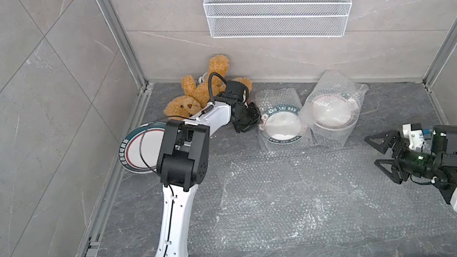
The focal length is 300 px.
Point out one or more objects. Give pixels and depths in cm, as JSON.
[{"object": "white wire mesh basket", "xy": [232, 14], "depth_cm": 101.8}]
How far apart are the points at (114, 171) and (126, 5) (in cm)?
56.6
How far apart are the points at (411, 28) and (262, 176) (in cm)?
74.5
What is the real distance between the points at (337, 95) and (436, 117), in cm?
38.1
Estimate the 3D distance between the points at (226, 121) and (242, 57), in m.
0.43
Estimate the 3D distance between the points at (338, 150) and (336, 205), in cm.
19.6
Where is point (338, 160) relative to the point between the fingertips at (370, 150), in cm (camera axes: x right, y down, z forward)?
-4.6, 5.8, 17.4
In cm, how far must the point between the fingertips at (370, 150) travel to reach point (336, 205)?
20.8
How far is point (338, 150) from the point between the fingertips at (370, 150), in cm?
21.1
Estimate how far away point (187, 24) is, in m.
1.06
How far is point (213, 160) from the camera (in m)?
1.00
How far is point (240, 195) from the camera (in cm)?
90.9
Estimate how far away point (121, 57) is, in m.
1.12
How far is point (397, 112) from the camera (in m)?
1.14
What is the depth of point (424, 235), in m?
0.85
